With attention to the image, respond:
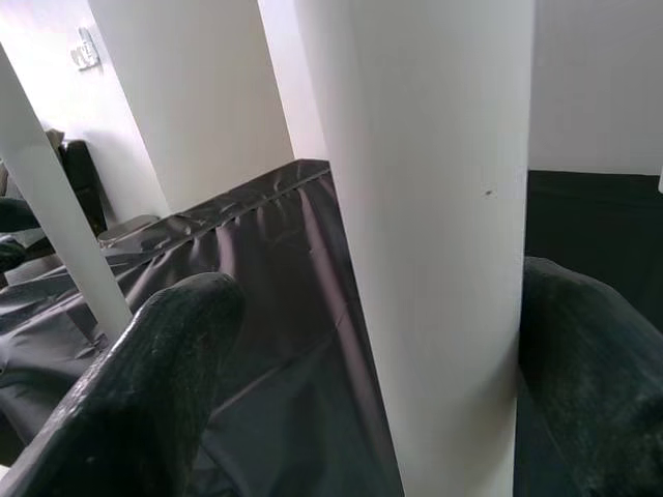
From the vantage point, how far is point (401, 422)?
0.087 meters

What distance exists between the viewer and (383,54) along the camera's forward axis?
57mm

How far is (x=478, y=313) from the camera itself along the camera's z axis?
7.0cm

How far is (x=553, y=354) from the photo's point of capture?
0.072m

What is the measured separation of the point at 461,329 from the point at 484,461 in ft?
0.115

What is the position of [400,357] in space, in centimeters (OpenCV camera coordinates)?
(1.2, 2.1, 7.7)

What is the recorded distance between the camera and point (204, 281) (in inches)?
3.35

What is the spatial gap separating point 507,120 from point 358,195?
0.024m

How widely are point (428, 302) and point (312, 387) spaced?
254 mm

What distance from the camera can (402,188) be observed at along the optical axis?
0.064 meters

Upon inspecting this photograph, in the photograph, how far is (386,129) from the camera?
0.200 feet

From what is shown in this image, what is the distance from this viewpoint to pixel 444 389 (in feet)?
0.252

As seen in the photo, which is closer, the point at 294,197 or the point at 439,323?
the point at 439,323

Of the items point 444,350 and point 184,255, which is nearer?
point 444,350

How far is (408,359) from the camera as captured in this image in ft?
0.248

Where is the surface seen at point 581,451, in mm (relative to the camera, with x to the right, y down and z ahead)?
(40, 33, 66)

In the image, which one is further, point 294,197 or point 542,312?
point 294,197

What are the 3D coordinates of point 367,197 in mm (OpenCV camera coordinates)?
(6, -7, 66)

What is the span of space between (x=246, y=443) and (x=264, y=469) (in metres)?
0.024

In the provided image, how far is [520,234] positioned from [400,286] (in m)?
0.022
